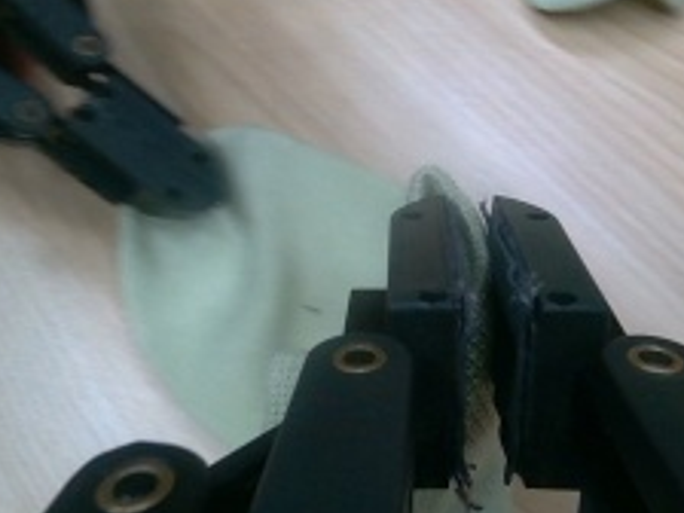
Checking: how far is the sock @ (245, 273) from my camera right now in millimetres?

172 millimetres.

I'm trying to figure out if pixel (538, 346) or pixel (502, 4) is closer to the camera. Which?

Pixel (538, 346).

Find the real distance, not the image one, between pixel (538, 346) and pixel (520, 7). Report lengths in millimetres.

160 millimetres.

